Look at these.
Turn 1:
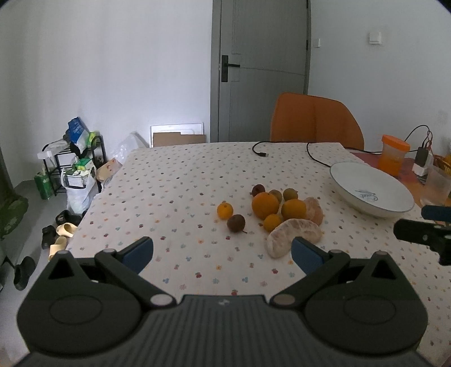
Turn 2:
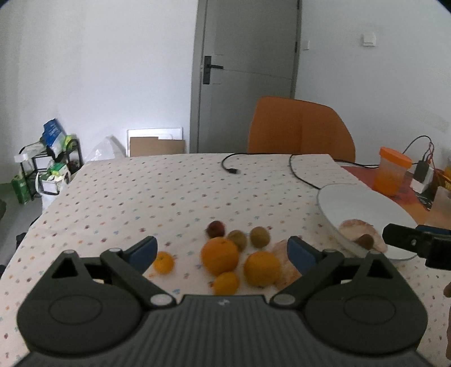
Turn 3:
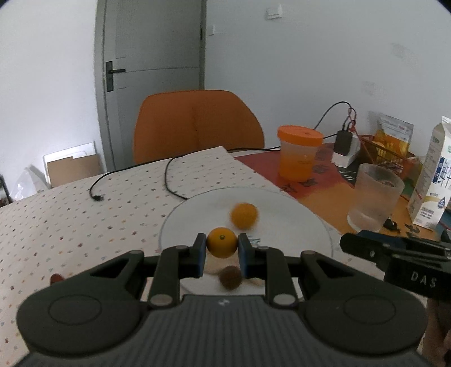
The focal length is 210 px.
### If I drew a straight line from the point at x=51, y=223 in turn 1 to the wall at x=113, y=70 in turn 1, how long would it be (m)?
1.37 m

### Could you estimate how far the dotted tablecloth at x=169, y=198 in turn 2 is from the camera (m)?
0.34 m

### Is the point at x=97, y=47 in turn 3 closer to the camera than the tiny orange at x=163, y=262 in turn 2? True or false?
False

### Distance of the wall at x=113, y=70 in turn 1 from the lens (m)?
1.37 m

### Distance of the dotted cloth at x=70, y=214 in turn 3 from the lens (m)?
0.31 m

